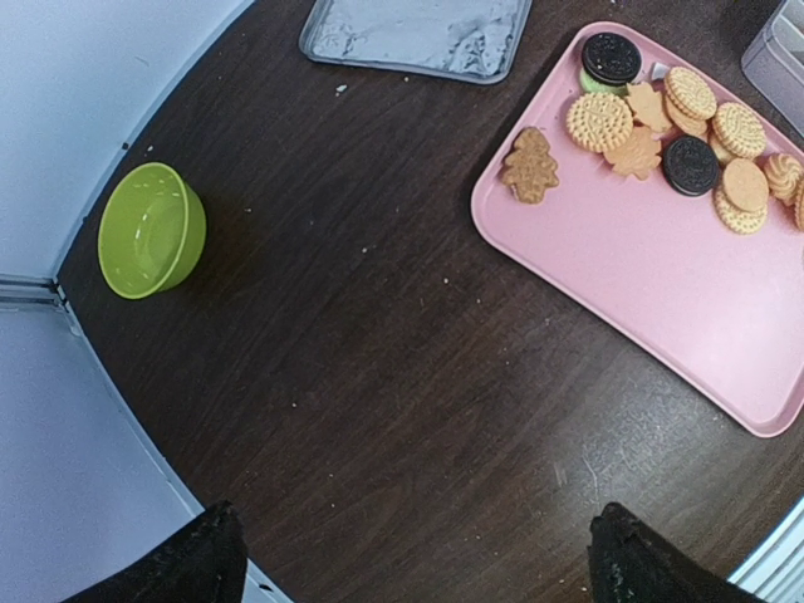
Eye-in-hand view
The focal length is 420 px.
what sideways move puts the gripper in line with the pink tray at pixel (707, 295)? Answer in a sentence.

The horizontal offset in the image from the tool tip to the pink tray is 21.0 centimetres right.

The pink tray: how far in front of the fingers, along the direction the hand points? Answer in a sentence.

Moving straight along its axis, the tool tip reaches the level of the pink tray after 17.7 centimetres.

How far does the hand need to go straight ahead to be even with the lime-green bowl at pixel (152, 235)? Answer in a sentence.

Moving straight along its axis, the tool tip reaches the level of the lime-green bowl after 26.8 centimetres.

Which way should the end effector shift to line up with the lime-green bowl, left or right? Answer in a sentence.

In the photo, the lime-green bowl is found to the left of the gripper.

